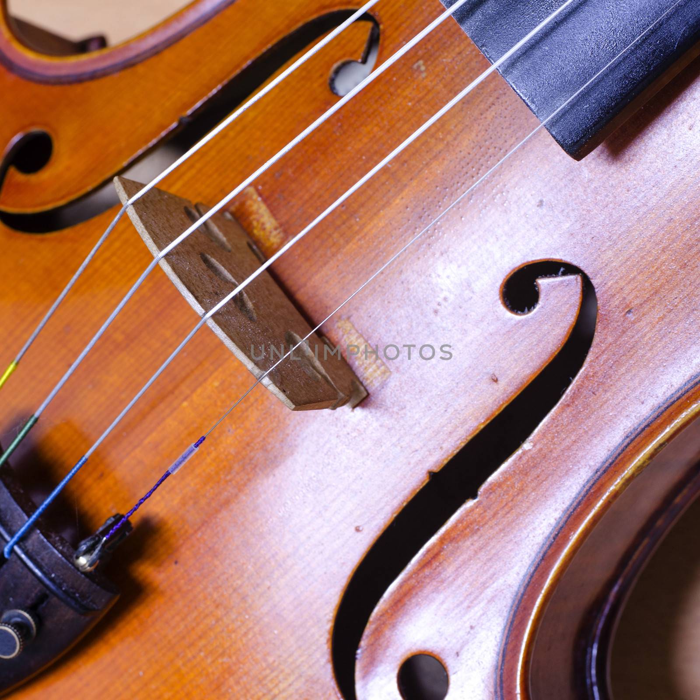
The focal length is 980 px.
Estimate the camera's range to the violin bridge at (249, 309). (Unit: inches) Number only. 5.3
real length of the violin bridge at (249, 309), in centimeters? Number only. 4.3
